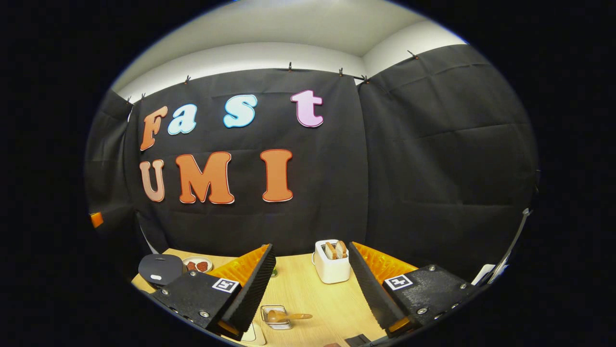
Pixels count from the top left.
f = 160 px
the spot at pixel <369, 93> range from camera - 91 centimetres
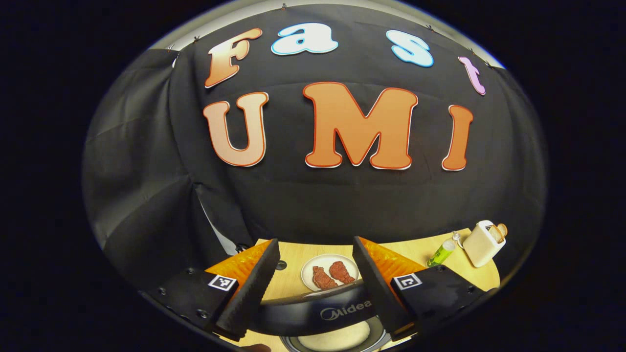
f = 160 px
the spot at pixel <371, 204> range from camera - 56 centimetres
